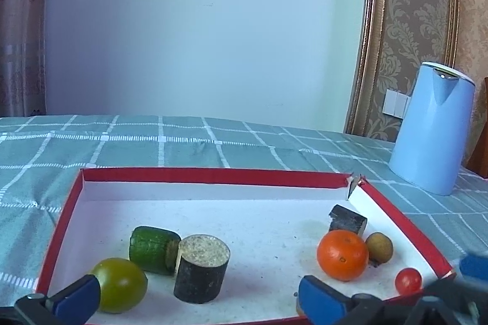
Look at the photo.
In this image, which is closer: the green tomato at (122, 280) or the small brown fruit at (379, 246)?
The green tomato
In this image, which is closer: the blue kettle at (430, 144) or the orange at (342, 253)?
The orange
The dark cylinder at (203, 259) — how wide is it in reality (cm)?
3.0 cm
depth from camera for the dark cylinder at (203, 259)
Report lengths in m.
0.190 m
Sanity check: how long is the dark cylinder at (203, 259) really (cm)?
4.6 cm
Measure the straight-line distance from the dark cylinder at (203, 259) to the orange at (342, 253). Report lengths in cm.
11.5 cm
